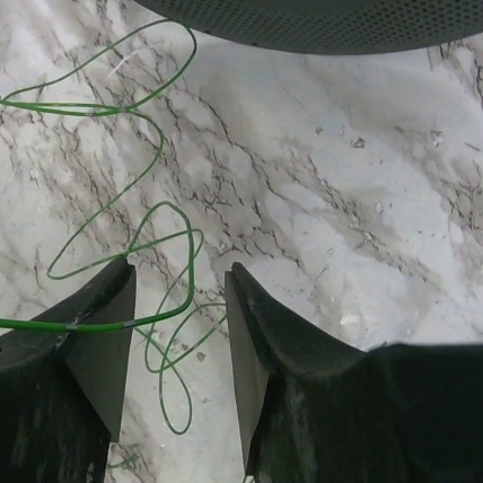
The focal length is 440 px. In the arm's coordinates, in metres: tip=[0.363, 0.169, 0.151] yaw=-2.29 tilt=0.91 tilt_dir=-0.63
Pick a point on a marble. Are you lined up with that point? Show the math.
Marble: at (378, 186)
Going straight down, the gripper lands at: (213, 252)
Offset right in the image ≈ 0.103 m
Offset up in the image ≈ 0.039 m
Image right, in the arm's axes = (cos(yaw), sin(yaw)) = (cos(-2.29), sin(-2.29)) = (-0.659, -0.752)
Image up, in the arm's axes = (-sin(yaw), cos(yaw)) = (0.752, -0.659)
Move = offset right × image right + offset up × image up = 0.103 × (-0.659, -0.752) + 0.039 × (0.752, -0.659) = (-0.039, -0.103) m
Goal = tip + move = (0.363, 0.169) + (-0.039, -0.103) = (0.324, 0.066) m
Length of the move = √((-0.039)² + (-0.103)²) = 0.110 m
Lined up (within 0.02 m)? 0.110 ≥ 0.02, so no
